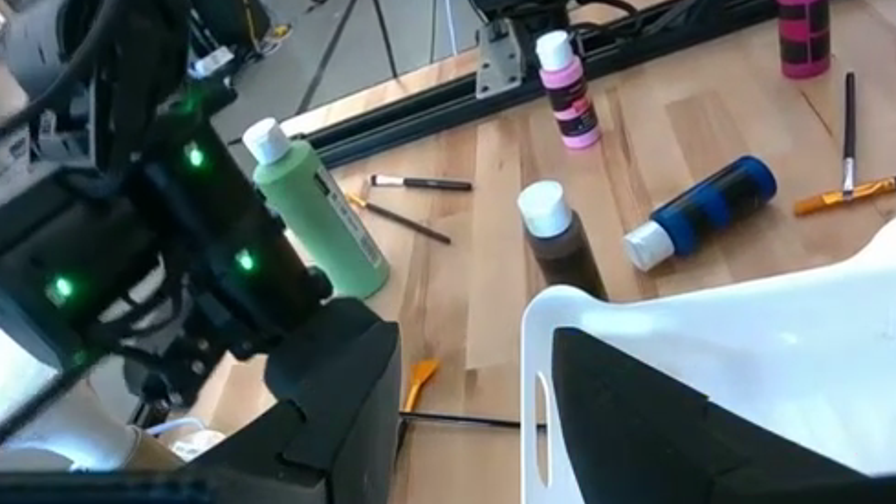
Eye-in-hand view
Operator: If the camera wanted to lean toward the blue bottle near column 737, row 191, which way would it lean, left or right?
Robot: Right
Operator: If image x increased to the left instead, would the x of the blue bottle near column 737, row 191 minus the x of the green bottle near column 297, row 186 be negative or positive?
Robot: Negative
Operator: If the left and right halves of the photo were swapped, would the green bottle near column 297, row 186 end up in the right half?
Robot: Yes
